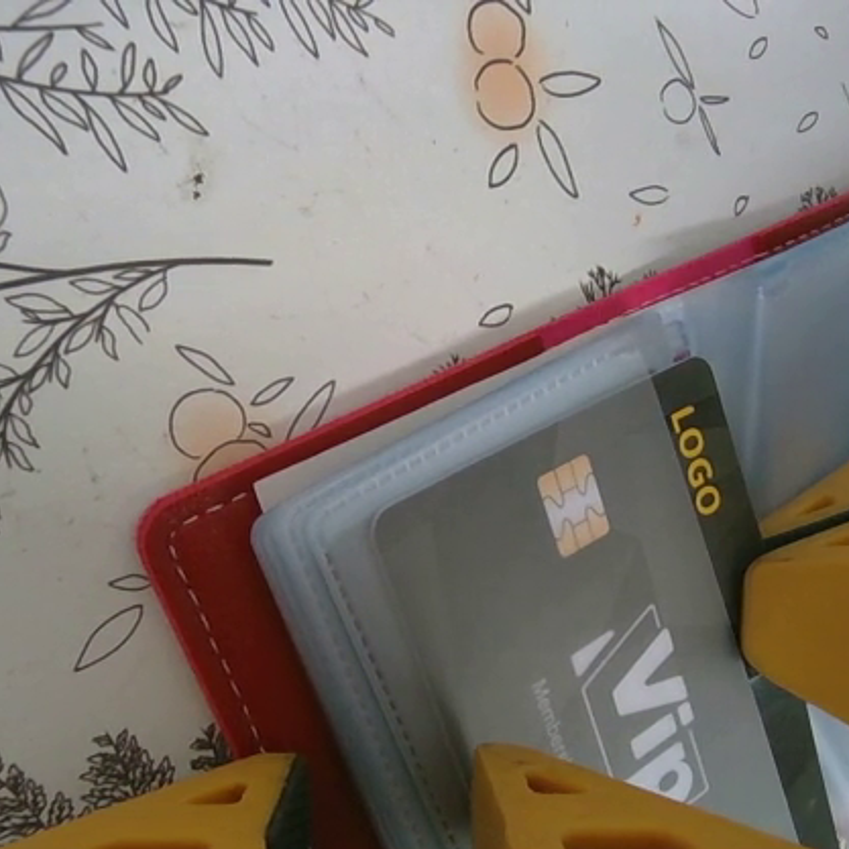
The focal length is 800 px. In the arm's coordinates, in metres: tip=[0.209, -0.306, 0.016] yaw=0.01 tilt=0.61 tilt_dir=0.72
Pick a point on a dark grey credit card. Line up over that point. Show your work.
Dark grey credit card: at (542, 632)
Going straight down, the gripper lands at: (386, 787)
Offset right in the picture ≈ 0.021 m
Offset up in the picture ≈ 0.017 m
Picture right, in the arm's axes = (cos(yaw), sin(yaw)) = (cos(0.01), sin(0.01)) = (1.000, 0.010)
Picture up, in the arm's axes = (-sin(yaw), cos(yaw)) = (-0.010, 1.000)
Move = offset right * picture right + offset up * picture up = 0.021 * (1.000, 0.010) + 0.017 * (-0.010, 1.000) = (0.021, 0.017) m
Target = tip + move = (0.209, -0.306) + (0.021, 0.017) = (0.230, -0.289) m
Length of the move = sqrt(0.021^2 + 0.017^2) = 0.027 m
Lined up to begin with (within 0.02 m)? 0.027 >= 0.02, so no
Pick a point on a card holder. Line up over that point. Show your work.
Card holder: at (206, 611)
Going straight down, the gripper lands at: (386, 787)
Offset right in the picture ≈ -0.019 m
Offset up in the picture ≈ 0.022 m
Picture right, in the arm's axes = (cos(yaw), sin(yaw)) = (cos(0.01), sin(0.01)) = (1.000, 0.010)
Picture up, in the arm's axes = (-sin(yaw), cos(yaw)) = (-0.010, 1.000)
Move = offset right * picture right + offset up * picture up = -0.019 * (1.000, 0.010) + 0.022 * (-0.010, 1.000) = (-0.019, 0.022) m
Target = tip + move = (0.209, -0.306) + (-0.019, 0.022) = (0.190, -0.284) m
Length of the move = sqrt((-0.019)^2 + 0.022^2) = 0.029 m
Lined up to begin with (within 0.02 m)? 0.029 >= 0.02, so no
